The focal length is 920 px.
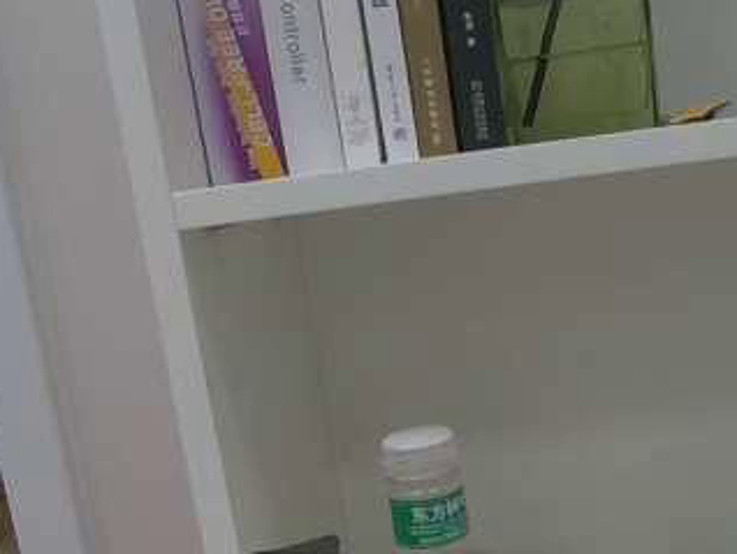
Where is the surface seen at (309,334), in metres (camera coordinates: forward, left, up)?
(0.683, 0.042, -0.044)

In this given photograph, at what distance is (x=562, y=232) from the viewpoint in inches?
26.09

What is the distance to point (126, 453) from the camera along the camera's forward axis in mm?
737

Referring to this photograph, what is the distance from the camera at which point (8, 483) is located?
0.744m

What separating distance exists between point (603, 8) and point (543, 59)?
44 mm

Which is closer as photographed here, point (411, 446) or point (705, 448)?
point (411, 446)

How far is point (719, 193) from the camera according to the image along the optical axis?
0.642m

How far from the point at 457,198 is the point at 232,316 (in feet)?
0.732

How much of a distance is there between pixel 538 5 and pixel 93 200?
0.369m

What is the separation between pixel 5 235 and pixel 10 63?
12.4 centimetres

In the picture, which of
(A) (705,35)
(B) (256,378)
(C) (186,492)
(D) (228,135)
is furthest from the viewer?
(C) (186,492)

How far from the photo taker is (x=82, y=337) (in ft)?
2.403

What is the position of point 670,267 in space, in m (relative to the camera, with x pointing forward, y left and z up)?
(0.653, -0.222, 0.007)

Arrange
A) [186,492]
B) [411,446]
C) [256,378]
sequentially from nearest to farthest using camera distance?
[411,446]
[256,378]
[186,492]

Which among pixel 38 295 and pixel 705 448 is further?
pixel 38 295

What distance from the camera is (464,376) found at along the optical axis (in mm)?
684

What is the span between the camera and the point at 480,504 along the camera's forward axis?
2.269ft

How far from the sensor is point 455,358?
684 mm

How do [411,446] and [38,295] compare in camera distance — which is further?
[38,295]

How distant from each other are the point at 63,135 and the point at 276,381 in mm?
271

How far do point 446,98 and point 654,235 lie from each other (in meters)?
0.249

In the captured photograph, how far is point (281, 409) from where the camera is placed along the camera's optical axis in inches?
23.00

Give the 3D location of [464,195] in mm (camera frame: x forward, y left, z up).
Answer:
(670, -71, 58)
